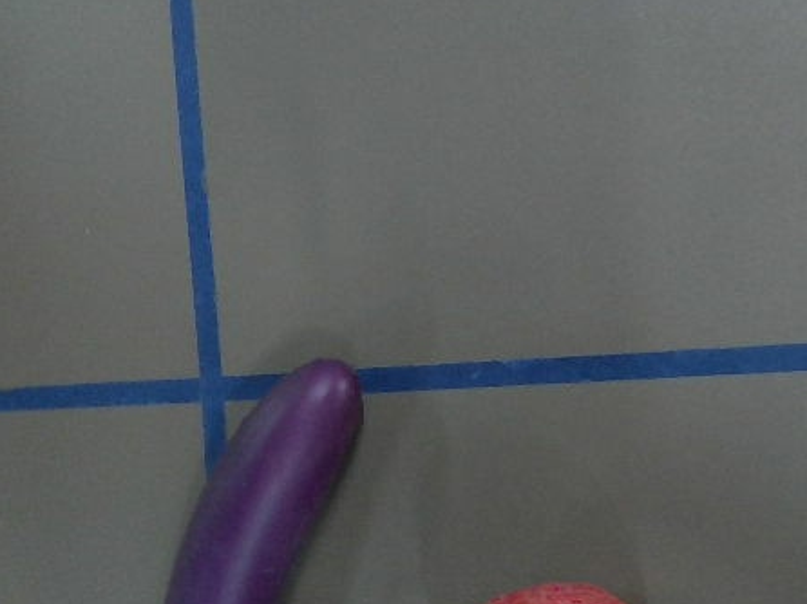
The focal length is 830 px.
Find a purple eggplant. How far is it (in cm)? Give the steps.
Position in the image: (263, 498)
Edge pixels: (205, 492), (308, 533)
Span in pixels = sqrt((308 - 205)**2 + (533 - 492)**2) = 111 px
Actual span ~ 4.0 cm
Depth = focal length * actual span / span in pixels = 830 * 4.0 / 111 = 29.9 cm
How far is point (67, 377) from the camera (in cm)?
35.2
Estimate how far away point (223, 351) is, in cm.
33.9
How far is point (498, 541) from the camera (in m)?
0.316
